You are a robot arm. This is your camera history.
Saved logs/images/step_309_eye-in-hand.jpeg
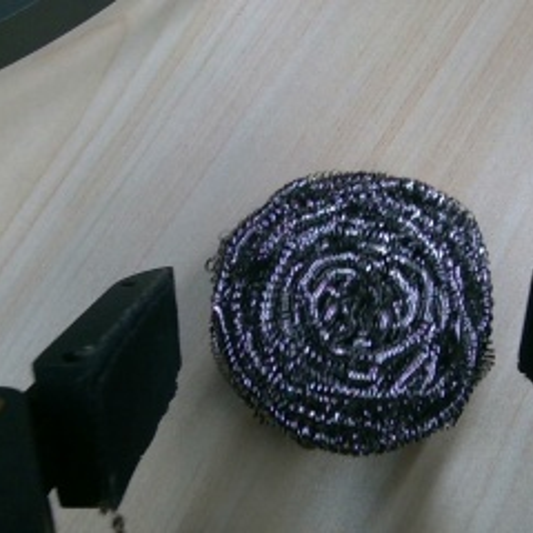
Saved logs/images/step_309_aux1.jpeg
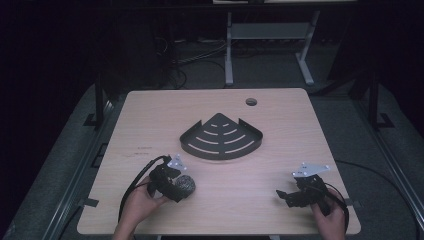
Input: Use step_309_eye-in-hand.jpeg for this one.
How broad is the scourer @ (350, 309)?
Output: 0.054 m
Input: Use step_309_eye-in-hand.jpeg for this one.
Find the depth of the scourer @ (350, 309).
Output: 0.088 m
